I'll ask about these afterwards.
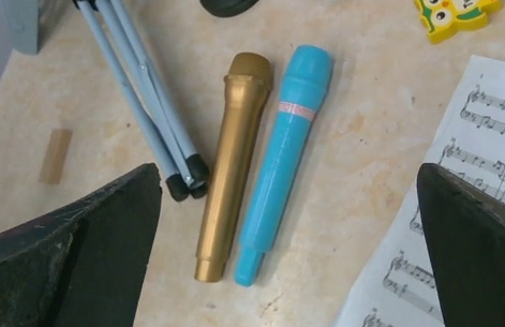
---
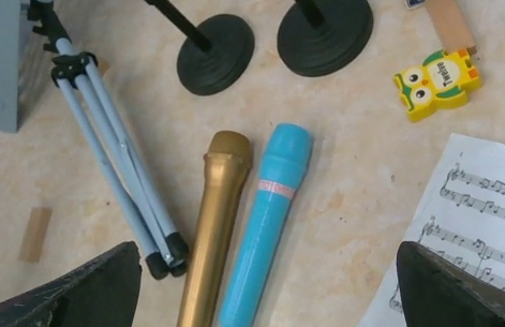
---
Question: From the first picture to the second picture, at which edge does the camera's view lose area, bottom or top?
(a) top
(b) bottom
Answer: (b) bottom

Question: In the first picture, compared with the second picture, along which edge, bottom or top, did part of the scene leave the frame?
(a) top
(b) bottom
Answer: (a) top

